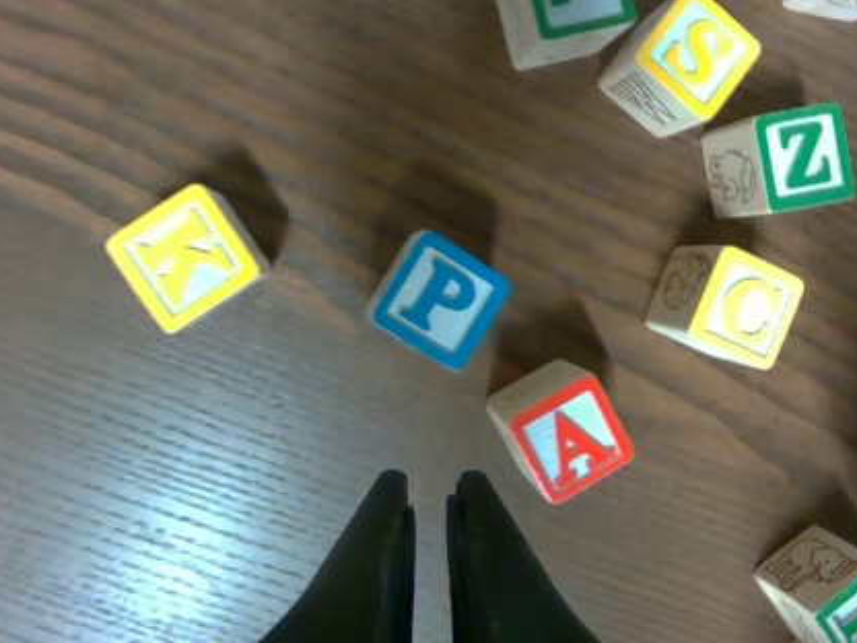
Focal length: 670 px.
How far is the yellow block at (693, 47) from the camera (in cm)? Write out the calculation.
Actual size ≈ 2.9 cm
Endpoints: (662, 20), (736, 85)
Size in pixels = sqrt((736 - 662)^2 + (85 - 20)^2) = 98 px
Depth = focal length * actual size / size in pixels = 670 * 2.9 / 98 = 19.8 cm
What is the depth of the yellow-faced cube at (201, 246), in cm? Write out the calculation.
Actual size ≈ 3.2 cm
Endpoints: (135, 290), (238, 222)
Size in pixels = sqrt((238 - 135)^2 + (290 - 222)^2) = 123 px
Depth = focal length * actual size / size in pixels = 670 * 3.2 / 123 = 17.4 cm
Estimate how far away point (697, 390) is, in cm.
23.0
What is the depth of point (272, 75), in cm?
21.0
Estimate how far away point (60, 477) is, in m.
0.20
